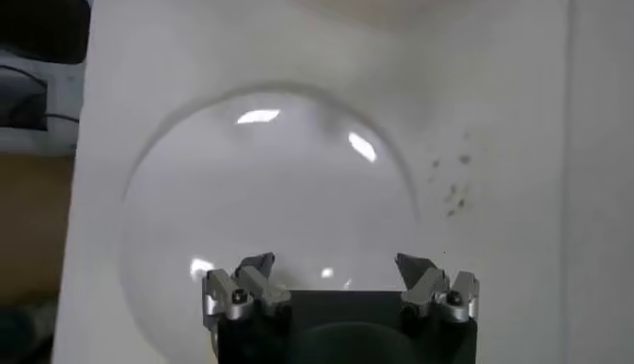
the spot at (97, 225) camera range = 33.6 centimeters
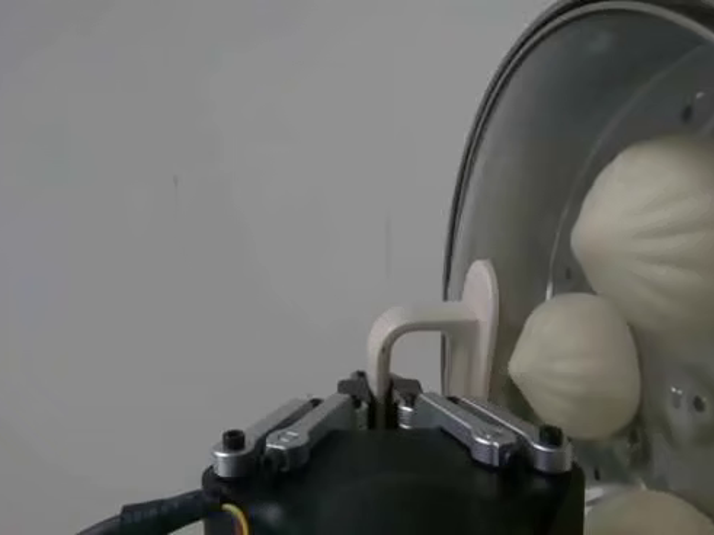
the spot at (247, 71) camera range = 47.0 centimeters
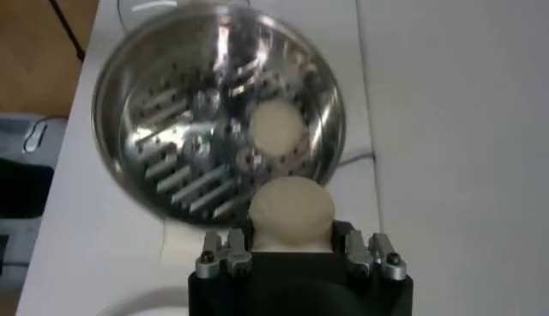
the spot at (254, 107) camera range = 41.6 centimeters
